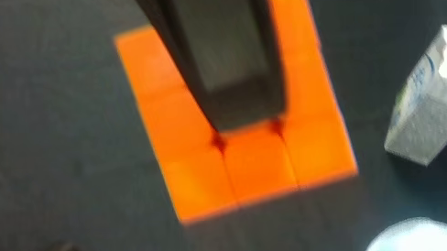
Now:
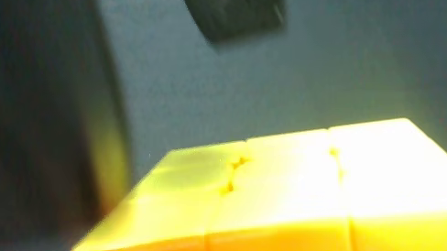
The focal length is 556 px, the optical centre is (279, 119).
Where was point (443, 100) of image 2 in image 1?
[381, 53]
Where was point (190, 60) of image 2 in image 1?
hidden
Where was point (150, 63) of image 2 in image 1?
hidden
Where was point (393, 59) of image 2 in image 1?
[336, 23]
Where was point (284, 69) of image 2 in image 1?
hidden
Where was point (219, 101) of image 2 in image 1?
hidden
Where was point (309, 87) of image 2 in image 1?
hidden
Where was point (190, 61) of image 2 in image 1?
hidden
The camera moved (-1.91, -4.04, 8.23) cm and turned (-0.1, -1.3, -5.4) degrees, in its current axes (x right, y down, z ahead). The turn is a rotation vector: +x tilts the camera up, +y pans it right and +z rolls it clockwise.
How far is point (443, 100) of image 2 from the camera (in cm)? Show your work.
Match in image 1: (381, 53)
Lens distortion: small
With the camera's turn undone = (381, 53) rotated by (0.1, 1.3, 5.4) degrees = (400, 62)
Shift in x = 400 - 443 = -43 px
Pixels from centre = 400 - 279 = 121 px
Depth = (focal length × move right - pixels from centre × move ahead) / shift = (556 × (-1.91) - 121 × 8.23) / (-43) = (-1061.96 - 995.83) / (-43) = -2057.79 / (-43) = 47.9 cm
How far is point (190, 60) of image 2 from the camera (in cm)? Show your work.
Match in image 1: hidden, so can't triangulate
Depth ≈ 43.8 cm
